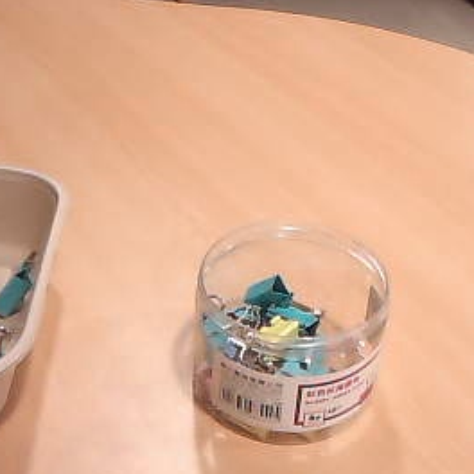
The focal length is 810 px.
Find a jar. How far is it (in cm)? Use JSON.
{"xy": [291, 295], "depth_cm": 45.7}
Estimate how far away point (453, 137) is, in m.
0.709
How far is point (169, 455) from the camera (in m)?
0.393
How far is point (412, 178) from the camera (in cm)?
64.1
